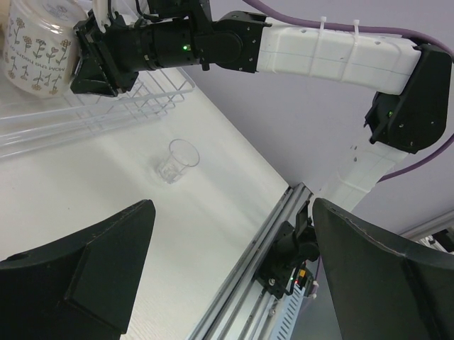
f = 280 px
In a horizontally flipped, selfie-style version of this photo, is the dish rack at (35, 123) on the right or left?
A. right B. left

A. right

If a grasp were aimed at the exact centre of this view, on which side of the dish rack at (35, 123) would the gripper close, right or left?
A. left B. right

B. right

